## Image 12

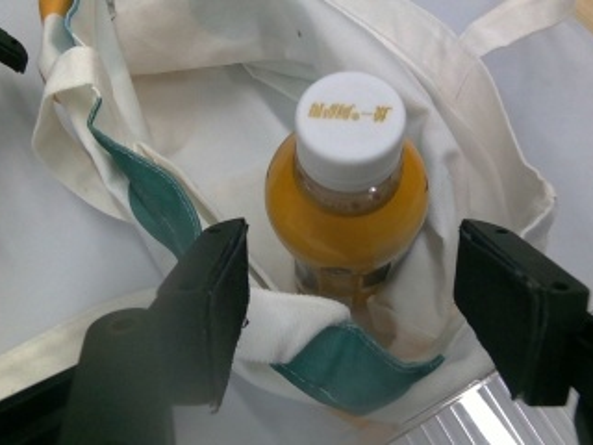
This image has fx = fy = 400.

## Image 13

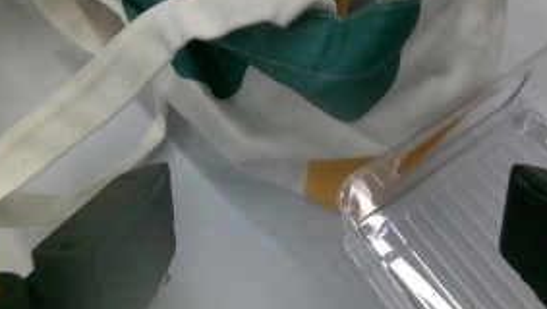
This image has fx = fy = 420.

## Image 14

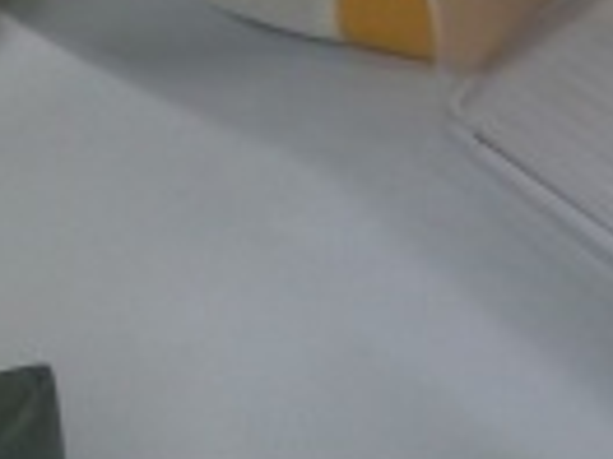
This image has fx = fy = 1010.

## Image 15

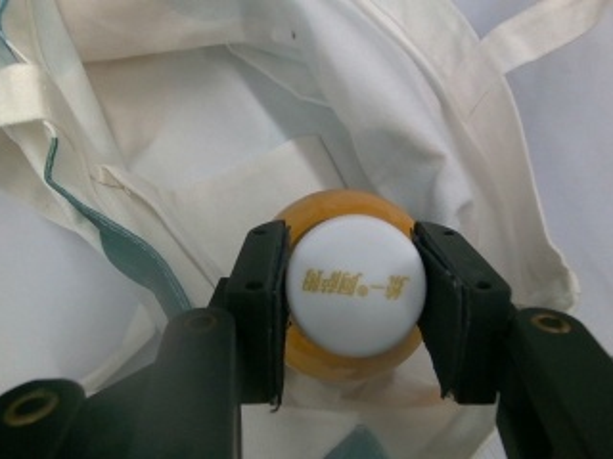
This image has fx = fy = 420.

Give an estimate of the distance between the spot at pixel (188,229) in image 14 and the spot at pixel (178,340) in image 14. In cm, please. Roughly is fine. 3 centimetres
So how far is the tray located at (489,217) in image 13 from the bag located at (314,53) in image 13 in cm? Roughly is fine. 15 centimetres
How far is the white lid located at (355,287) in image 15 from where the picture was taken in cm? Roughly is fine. 9 centimetres
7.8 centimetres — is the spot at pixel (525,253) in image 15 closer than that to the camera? no
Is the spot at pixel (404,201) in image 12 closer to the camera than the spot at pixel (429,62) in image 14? yes
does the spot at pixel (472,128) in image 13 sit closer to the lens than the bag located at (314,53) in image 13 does no
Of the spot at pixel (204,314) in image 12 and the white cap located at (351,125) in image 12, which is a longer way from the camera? the white cap located at (351,125) in image 12
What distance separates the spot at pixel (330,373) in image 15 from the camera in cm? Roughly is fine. 10 centimetres
